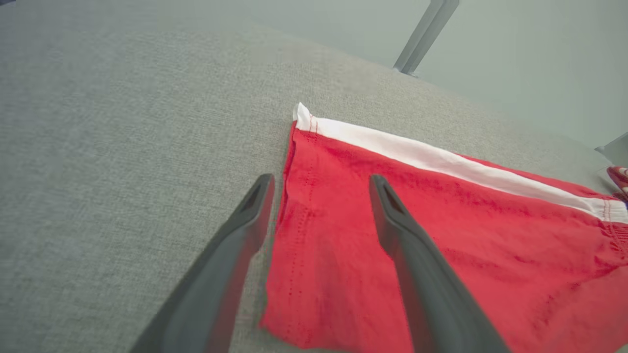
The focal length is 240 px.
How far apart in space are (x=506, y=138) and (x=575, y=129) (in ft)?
2.855

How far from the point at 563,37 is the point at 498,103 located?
219 mm

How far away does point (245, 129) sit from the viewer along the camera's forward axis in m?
0.176

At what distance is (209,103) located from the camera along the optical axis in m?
0.182

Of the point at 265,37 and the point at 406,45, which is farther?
the point at 406,45

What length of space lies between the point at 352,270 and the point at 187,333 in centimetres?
9.0

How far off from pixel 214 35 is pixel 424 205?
0.845ft

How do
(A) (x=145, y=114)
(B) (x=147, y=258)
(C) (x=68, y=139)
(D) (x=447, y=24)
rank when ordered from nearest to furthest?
(B) (x=147, y=258) < (C) (x=68, y=139) < (A) (x=145, y=114) < (D) (x=447, y=24)

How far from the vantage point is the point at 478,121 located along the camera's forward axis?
311 mm

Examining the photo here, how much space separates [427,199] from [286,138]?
11.1cm

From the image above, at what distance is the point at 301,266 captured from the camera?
121 millimetres

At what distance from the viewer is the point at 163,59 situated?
0.199m

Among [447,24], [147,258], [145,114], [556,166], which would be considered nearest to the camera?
[147,258]

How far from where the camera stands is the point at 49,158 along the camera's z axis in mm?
124

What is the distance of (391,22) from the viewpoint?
570 millimetres

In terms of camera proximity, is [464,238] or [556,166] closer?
[464,238]

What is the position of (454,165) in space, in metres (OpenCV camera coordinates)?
(0.108, -0.002, 0.183)

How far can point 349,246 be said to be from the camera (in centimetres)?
13.4

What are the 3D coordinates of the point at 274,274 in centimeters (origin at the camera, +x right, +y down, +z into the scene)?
(-2.0, 5.4, 12.0)

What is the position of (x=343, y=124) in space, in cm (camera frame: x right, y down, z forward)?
(2.1, -3.2, 17.4)

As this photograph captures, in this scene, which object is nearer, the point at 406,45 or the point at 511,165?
the point at 511,165

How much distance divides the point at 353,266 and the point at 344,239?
1.5 centimetres

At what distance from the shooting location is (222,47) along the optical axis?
0.771 feet
